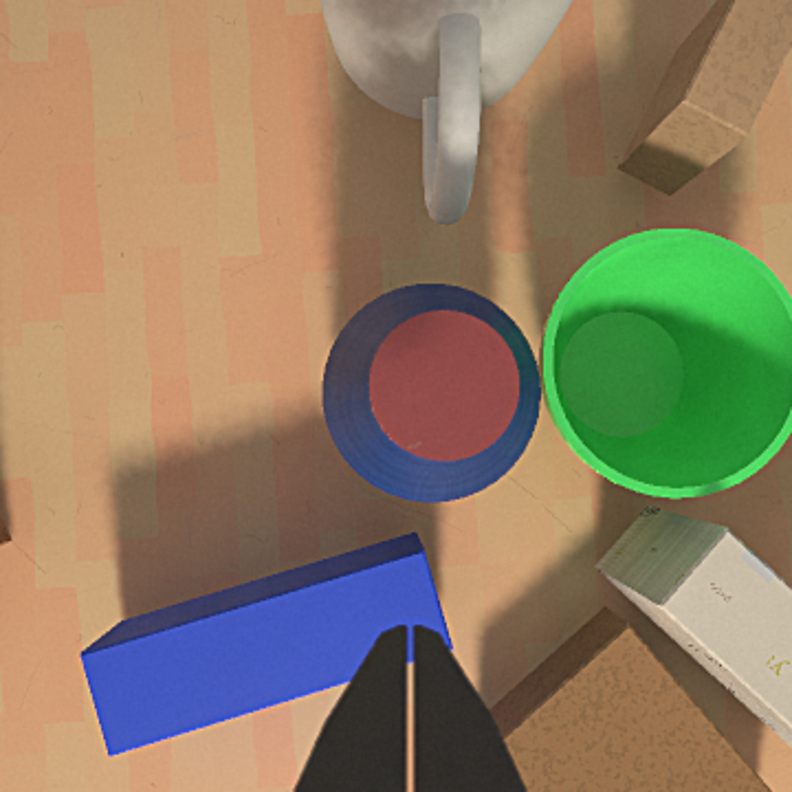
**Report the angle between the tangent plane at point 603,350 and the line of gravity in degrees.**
Roughly 90°.

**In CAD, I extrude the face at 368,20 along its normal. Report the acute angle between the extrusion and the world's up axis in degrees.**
Roughly 88°.

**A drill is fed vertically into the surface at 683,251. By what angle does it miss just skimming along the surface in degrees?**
Roughly 8°.

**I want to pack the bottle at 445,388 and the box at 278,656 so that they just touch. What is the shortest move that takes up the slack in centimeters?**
Roughly 1.5cm.

